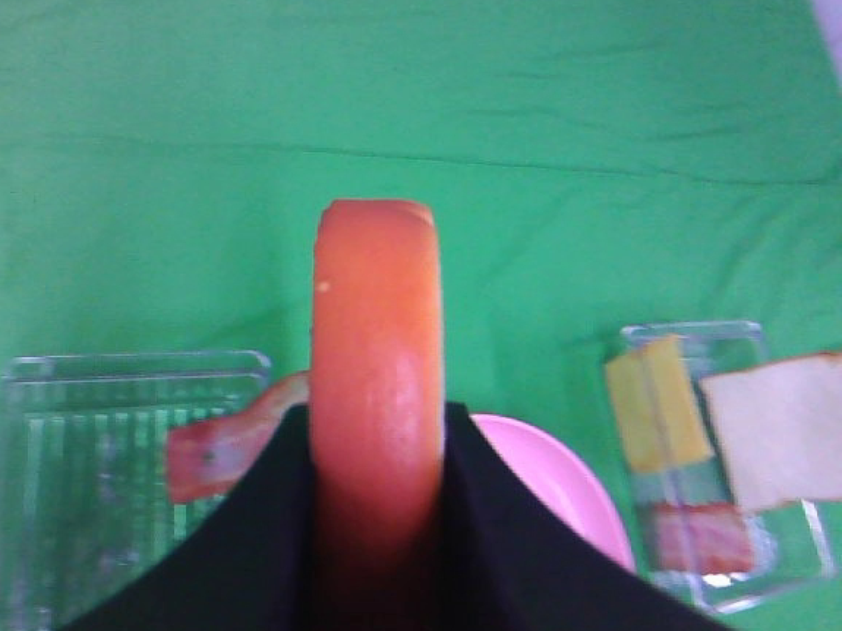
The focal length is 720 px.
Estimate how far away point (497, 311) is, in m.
0.544
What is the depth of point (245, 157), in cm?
50.6
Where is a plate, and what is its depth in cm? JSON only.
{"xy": [546, 466], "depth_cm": 48.5}
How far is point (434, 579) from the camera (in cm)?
9.9
